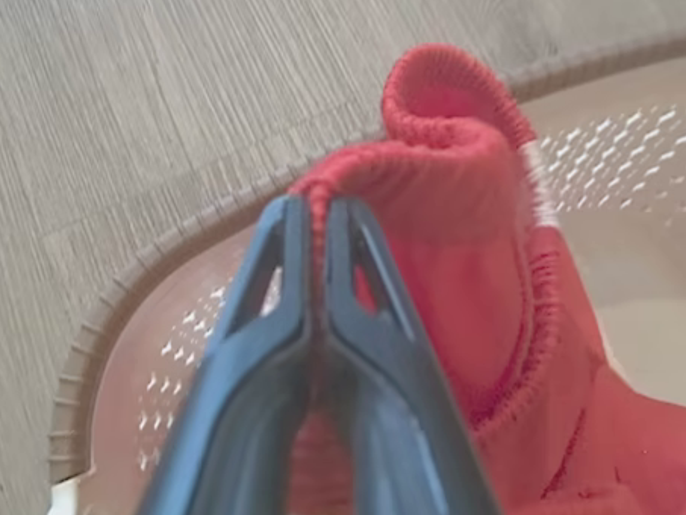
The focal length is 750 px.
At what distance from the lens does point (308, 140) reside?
1.307ft

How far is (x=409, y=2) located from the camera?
1.344 feet

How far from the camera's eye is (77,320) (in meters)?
0.39

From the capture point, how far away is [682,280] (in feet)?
1.20

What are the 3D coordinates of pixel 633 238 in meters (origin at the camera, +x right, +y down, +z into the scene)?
(0.143, -0.010, 0.369)

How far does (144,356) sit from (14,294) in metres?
0.18

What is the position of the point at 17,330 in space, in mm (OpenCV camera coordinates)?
(-167, 37, 386)

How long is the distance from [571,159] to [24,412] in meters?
0.29

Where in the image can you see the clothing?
(498, 318)

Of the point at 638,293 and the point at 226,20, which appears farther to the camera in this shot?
the point at 226,20

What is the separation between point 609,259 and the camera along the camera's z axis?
0.37 metres

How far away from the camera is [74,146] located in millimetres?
401

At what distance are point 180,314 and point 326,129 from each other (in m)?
0.18

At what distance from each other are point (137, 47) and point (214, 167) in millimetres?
87

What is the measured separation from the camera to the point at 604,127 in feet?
0.94

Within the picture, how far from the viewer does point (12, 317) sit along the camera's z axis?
387mm
